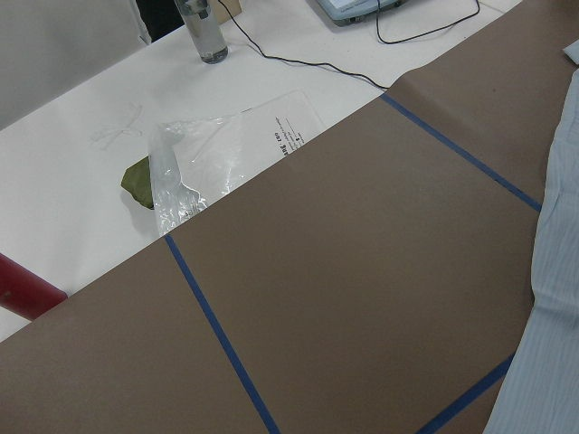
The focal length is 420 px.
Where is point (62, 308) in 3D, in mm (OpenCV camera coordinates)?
(-316, 124, 584)

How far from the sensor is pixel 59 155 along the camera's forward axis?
37.11 inches

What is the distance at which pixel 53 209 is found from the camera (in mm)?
848

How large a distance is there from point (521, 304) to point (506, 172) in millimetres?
182

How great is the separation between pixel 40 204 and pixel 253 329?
0.615m

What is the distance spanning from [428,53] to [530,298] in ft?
1.921

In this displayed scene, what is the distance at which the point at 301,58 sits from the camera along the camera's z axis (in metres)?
0.941

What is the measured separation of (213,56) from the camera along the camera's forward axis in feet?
3.250

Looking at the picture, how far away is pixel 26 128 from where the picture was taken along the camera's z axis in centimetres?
102.6

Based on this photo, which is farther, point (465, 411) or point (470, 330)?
point (470, 330)

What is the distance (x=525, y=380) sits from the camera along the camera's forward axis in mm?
414

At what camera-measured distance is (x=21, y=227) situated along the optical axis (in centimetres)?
84.1

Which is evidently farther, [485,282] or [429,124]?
[429,124]

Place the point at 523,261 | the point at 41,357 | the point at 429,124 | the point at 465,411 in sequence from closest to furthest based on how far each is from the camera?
the point at 465,411 → the point at 523,261 → the point at 41,357 → the point at 429,124

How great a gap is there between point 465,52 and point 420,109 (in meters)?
0.144

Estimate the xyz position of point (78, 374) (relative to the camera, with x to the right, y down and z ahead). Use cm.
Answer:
(-26.4, 19.4, 52.4)

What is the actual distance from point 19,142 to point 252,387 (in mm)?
887

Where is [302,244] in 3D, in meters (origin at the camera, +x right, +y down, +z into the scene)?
(0.017, 0.033, 0.555)

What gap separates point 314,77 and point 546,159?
1.655 feet

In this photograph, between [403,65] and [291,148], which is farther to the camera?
[403,65]

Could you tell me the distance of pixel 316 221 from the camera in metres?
0.571

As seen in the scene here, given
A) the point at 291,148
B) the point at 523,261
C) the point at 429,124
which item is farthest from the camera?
the point at 291,148

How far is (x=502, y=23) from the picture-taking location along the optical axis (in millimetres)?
704
